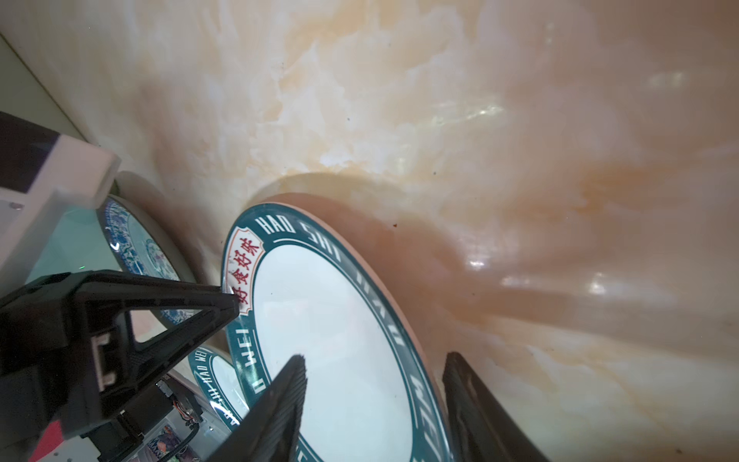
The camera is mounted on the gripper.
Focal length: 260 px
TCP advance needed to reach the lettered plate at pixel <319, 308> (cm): 4.8
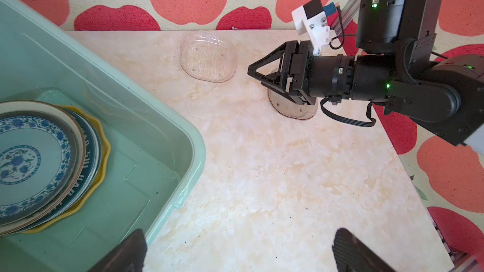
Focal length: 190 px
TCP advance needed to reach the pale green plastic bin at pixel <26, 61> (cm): 25.3
